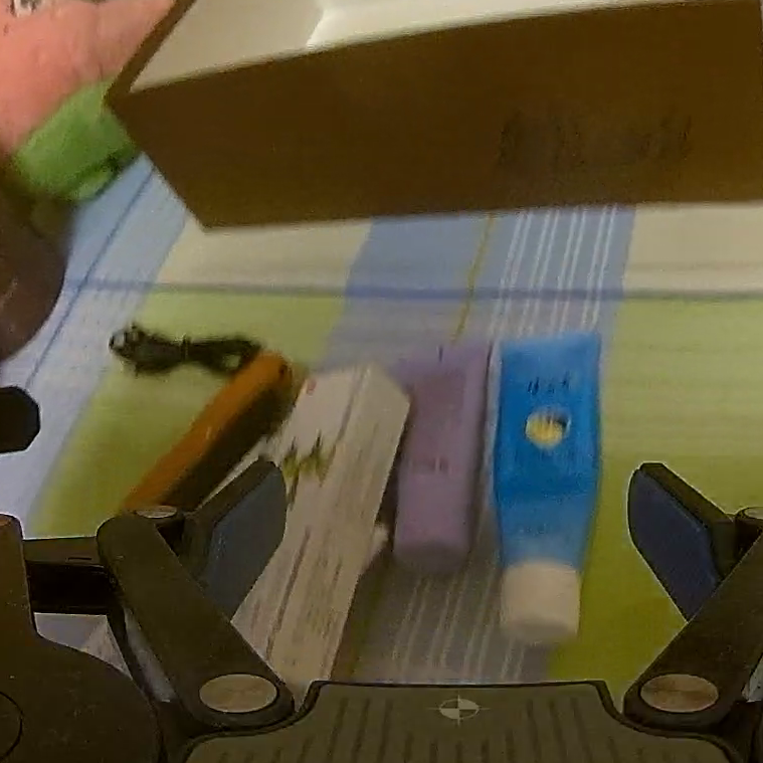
the blue tube width estimate (cm) = 4.0
